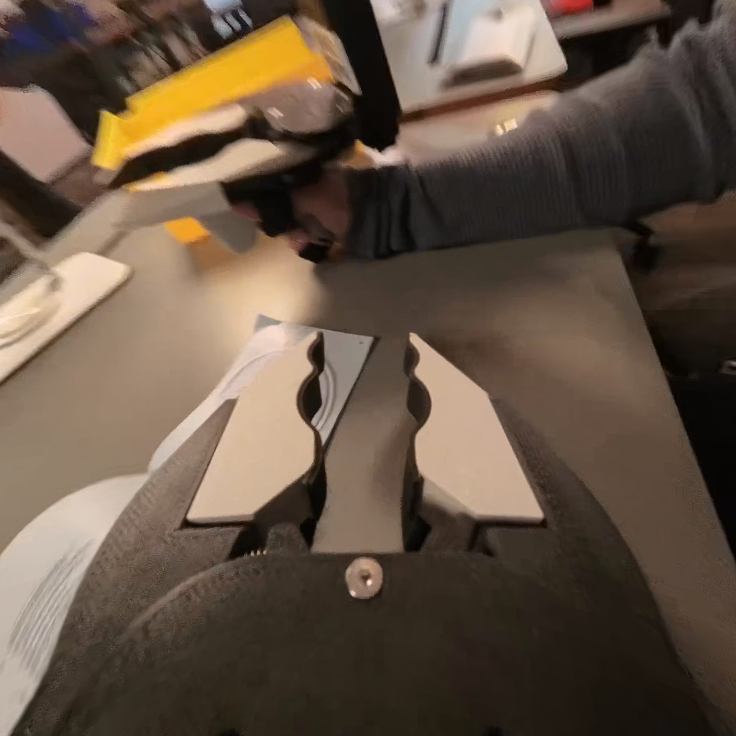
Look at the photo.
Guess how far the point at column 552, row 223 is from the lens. 0.225 m, roughly.
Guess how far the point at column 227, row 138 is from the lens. 0.199 m, roughly.
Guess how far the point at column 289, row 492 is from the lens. 0.067 m, roughly.
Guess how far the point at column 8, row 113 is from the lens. 3.150 m, roughly.
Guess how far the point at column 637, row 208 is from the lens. 0.216 m, roughly.
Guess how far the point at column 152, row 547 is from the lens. 0.058 m, roughly.
